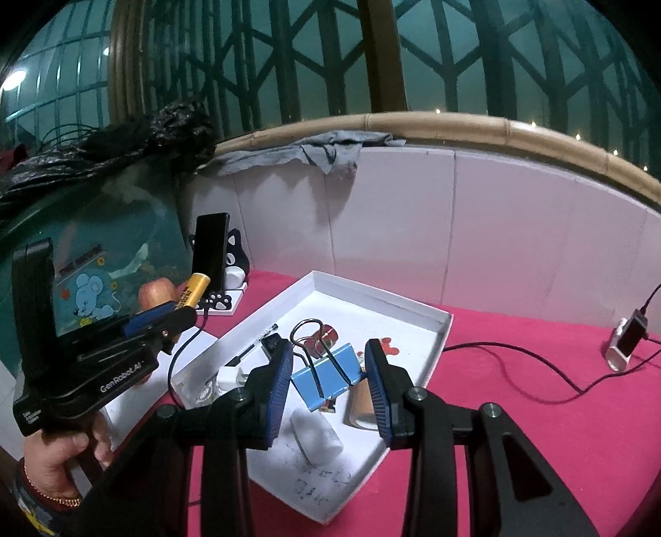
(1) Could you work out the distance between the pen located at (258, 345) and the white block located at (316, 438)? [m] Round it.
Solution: ~0.19 m
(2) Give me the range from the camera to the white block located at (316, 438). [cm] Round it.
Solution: ~20 cm
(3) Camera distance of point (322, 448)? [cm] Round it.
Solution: ~19 cm
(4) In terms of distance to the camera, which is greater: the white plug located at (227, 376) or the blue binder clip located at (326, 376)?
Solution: the white plug
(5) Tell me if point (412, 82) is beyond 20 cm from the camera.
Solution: yes
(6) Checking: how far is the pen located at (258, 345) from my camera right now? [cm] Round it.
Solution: ~36 cm
